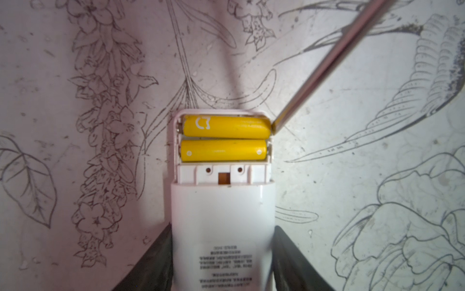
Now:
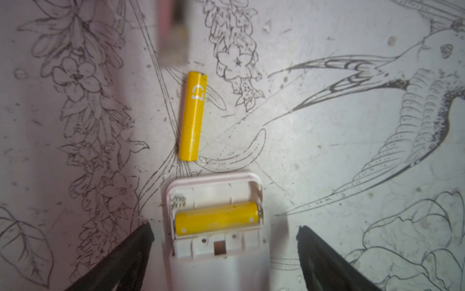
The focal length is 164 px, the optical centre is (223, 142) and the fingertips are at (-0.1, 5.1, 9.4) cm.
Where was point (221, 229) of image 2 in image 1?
[227, 161]
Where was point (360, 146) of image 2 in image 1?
[373, 92]
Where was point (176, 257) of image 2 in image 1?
[178, 182]
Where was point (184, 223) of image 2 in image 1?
[190, 147]
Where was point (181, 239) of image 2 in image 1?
[185, 165]
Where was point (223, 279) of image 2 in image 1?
[226, 209]
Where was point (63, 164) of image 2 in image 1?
[72, 96]
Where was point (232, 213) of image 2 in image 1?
[239, 143]
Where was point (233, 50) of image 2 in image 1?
out of view
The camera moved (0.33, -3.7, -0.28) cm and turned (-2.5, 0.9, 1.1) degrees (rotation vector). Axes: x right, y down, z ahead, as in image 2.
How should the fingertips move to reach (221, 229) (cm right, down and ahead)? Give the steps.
Same point in image 1: (227, 161)
Lens distortion: small
With the camera's turn undone = (227, 161) rotated by (2.5, -0.9, -1.1) degrees = (225, 154)
Shift in y = 154 - 229 = -75 px
Pixels from centre = 154 - 142 = 12 px
Depth = (focal length × move down - pixels from centre × move ahead) / shift = (164 × (-3.7) - 12 × (-0.28)) / (-75) = (-606.8 - (-3.36)) / (-75) = -603.44 / (-75) = 8.0 cm
Right of the camera ≈ -0.1 cm
Down from the camera ≈ 4.0 cm
From the fingertips = (right, down, depth) - fingertips = (-0.1, 4.0, 8.0) - (-0.1, 5.1, 9.4) = (0.0, -1.1, -1.4) cm
Is that point where the fingertips would close? maybe
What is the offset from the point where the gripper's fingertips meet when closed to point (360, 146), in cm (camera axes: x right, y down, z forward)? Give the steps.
Same point in image 1: (373, 92)
Lens distortion: small
With the camera's turn undone = (373, 92) rotated by (2.5, -0.9, -1.1) degrees = (369, 82)
Shift in y = 82 - 146 = -64 px
Pixels from centre = 82 - 142 = -60 px
Depth = (focal length × move down - pixels from centre × move ahead) / shift = (164 × (-3.7) - (-60) × (-0.28)) / (-64) = (-606.8 - 16.8) / (-64) = -623.6 / (-64) = 9.7 cm
Right of the camera = (x - centre x) × depth / focal length = (360 - 223) × 9.7 / 164 = 8.1 cm
Down from the camera = (y - centre y) × depth / focal length = (146 - 142) × 9.7 / 164 = 0.2 cm
From the fingertips = (right, down, depth) - fingertips = (8.1, 0.2, 9.7) - (-0.1, 5.1, 9.4) = (8.2, -4.9, 0.3) cm
Is that point where the fingertips would close? no
